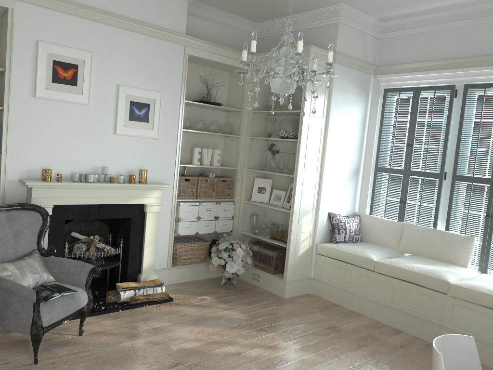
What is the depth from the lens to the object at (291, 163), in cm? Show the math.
Opposite edges: (291, 153), (290, 173)
True size across the view ~ 23.8 cm
Size in the image = sqrt((291 - 290)**2 + (173 - 153)**2) = 20 px
Focal length ~ 430 px
Distance from the camera = focal length * true size / size in the image = 430 * 23.8 / 20 = 511.7 cm
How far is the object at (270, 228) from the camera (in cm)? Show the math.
Opposite edges: (271, 220), (268, 233)
True size across the view ~ 17.9 cm
Size in the image = sqrt((271 - 268)**2 + (233 - 220)**2) = 13 px
Distance from the camera = focal length * true size / size in the image = 430 * 17.9 / 13 = 592.1 cm
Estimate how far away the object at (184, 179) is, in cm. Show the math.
Opposite edges: (185, 166), (183, 195)
True size across the view ~ 35.1 cm
Size in the image = sqrt((185 - 183)**2 + (195 - 166)**2) = 29 px
Distance from the camera = focal length * true size / size in the image = 430 * 35.1 / 29 = 520.4 cm
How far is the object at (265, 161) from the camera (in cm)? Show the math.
Opposite edges: (266, 150), (262, 169)
True size across the view ~ 25.4 cm
Size in the image = sqrt((266 - 262)**2 + (169 - 150)**2) = 19 px
Distance from the camera = focal length * true size / size in the image = 430 * 25.4 / 19 = 574.8 cm
